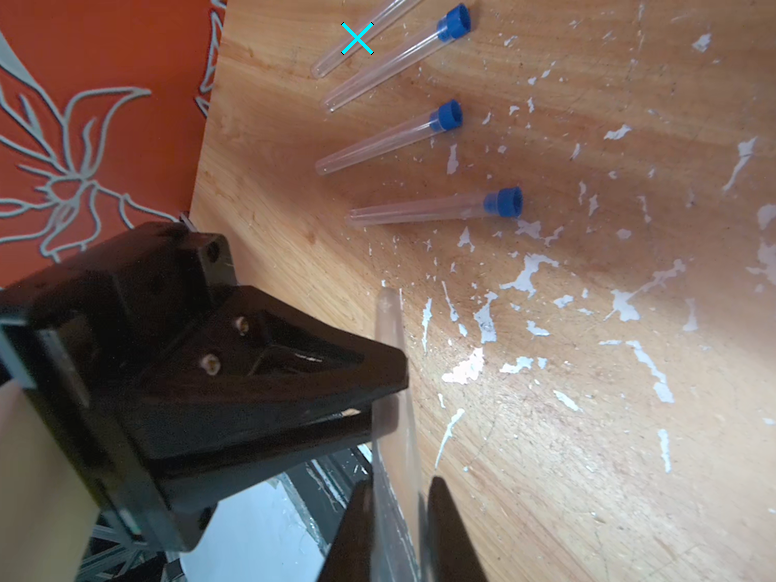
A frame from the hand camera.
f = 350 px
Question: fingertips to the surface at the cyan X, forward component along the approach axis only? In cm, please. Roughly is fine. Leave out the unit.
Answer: 31

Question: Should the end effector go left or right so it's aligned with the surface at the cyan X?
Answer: left

